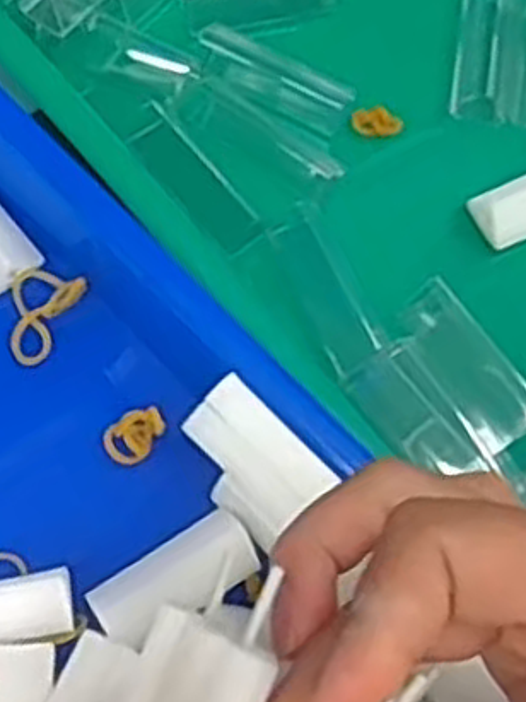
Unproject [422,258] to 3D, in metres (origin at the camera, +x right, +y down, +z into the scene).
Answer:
(0.052, -0.030, 0.364)

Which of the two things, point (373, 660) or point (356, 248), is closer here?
point (373, 660)

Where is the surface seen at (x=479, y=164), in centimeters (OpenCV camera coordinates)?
(7.4, -6.4, 37.8)

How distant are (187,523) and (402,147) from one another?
14.6cm

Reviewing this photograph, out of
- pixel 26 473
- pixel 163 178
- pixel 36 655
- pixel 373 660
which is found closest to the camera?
pixel 373 660

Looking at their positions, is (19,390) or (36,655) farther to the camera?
(19,390)

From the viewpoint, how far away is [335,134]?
37.2 cm

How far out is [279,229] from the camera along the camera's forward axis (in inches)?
14.05

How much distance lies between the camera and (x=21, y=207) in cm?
34.8

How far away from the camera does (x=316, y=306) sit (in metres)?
0.352

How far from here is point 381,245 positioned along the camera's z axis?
364 millimetres

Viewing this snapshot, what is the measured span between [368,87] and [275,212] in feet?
0.199

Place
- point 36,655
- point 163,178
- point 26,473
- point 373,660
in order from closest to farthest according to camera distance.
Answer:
point 373,660, point 36,655, point 26,473, point 163,178

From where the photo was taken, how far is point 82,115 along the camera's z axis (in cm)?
34.4

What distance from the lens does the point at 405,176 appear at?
1.225 feet

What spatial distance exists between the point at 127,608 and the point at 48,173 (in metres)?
0.130

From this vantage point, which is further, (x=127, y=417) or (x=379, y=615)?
(x=127, y=417)

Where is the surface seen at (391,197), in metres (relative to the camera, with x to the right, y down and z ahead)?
(0.043, -0.052, 0.370)

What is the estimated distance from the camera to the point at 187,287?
1.059 feet

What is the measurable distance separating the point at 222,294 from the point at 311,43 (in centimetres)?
10.9

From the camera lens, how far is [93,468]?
32.8cm

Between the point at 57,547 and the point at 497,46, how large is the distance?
0.224 m

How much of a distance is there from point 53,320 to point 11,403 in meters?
0.028
